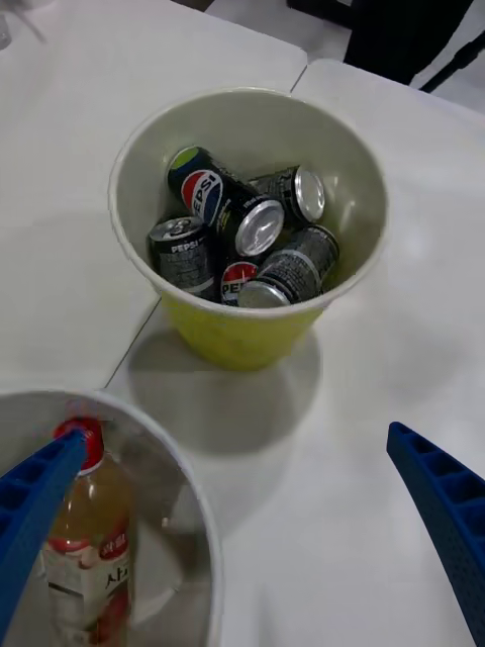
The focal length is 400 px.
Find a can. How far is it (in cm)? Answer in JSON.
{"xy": [247, 220], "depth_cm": 32.8}
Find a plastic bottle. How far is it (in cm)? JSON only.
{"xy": [86, 560], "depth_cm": 27.7}
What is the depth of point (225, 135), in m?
0.358
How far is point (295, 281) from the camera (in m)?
0.313
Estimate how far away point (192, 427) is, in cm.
44.4
